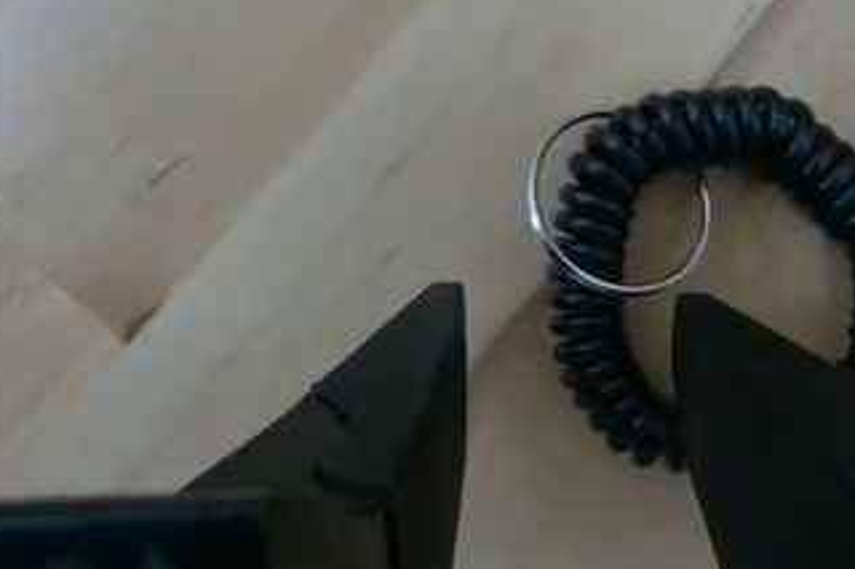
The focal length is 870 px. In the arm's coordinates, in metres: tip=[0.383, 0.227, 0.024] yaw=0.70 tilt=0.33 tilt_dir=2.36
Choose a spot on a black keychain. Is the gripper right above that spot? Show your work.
Black keychain: pixel (738, 265)
Where the gripper would land: (575, 306)
Error right in the image ~ 0.024 m
Error up in the image ~ 0.006 m
Image right, in the arm's axes = (cos(yaw), sin(yaw)) = (cos(0.70), sin(0.70)) = (0.765, 0.644)
Image up, in the arm's axes = (-sin(yaw), cos(yaw)) = (-0.644, 0.765)
Move = error right * image right + error up * image up = 0.024 * (0.765, 0.644) + 0.006 * (-0.644, 0.765) = (0.014, 0.020) m
Target = tip + move = (0.383, 0.227) + (0.014, 0.020) = (0.397, 0.247) m
Distance to move = sqrt(0.014**2 + 0.020**2) = 0.024 m
Lined up (within 0.02 m)? 0.024 >= 0.02, so no
